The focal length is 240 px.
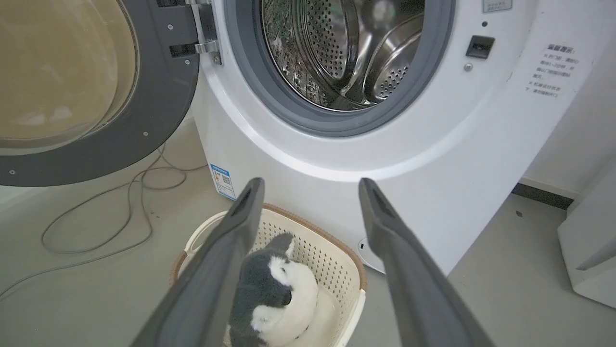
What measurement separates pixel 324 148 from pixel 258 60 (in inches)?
8.12

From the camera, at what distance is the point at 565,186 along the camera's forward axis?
26.28 inches

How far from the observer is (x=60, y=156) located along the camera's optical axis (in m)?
0.383

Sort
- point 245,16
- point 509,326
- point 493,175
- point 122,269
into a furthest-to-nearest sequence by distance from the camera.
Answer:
1. point 122,269
2. point 509,326
3. point 245,16
4. point 493,175

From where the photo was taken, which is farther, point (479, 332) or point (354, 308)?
point (354, 308)

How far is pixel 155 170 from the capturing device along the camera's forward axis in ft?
2.776

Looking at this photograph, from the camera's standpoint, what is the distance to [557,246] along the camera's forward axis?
0.603 meters

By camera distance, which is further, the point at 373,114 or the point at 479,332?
the point at 373,114

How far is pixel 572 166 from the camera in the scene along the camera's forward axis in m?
0.633

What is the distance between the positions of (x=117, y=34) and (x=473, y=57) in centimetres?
46.3

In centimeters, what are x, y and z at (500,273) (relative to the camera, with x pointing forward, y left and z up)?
(54.9, -46.3, -24.6)

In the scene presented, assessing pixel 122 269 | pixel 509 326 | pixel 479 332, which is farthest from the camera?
pixel 122 269

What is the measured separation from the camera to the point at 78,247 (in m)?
0.586

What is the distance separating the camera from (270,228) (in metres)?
0.527

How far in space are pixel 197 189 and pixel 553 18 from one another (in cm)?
83.5

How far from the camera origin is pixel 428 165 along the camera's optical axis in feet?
1.083

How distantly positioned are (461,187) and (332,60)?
0.543 m

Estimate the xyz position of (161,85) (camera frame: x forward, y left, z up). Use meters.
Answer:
(0.401, 0.249, 0.148)

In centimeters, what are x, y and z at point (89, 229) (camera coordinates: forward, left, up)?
(63.5, 60.3, -16.1)

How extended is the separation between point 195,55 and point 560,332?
888 mm

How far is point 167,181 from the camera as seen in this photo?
0.799m

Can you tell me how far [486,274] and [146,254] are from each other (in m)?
0.828

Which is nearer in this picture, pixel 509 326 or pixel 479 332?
pixel 479 332
